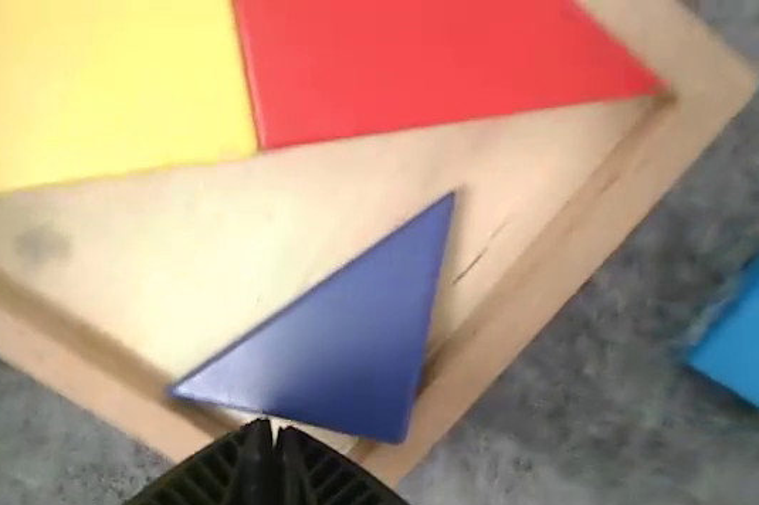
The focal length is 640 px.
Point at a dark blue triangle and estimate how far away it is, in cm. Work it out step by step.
Location: (345, 332)
Edges: (310, 290), (408, 431)
Size in the image = √((408 - 310)² + (431 - 290)²) = 172 px
Actual size ≈ 3.4 cm
Depth = focal length × actual size / size in the image = 640 × 3.4 / 172 = 12.7 cm
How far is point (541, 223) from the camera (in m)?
0.121
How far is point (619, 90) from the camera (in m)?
0.108
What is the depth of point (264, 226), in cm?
12.1
